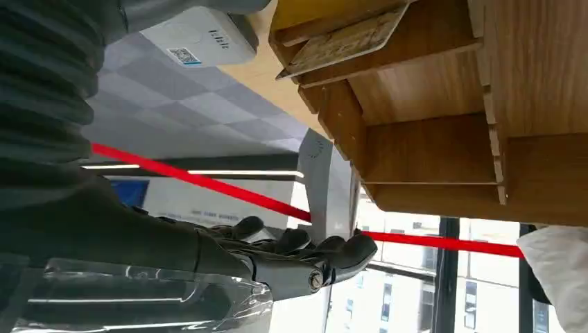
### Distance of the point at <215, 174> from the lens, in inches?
167.8 in

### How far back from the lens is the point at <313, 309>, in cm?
369.8 cm

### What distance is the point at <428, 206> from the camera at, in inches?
9.4 in

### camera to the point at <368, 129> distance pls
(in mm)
265 mm

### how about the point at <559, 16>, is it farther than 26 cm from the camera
No

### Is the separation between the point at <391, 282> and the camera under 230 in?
Yes

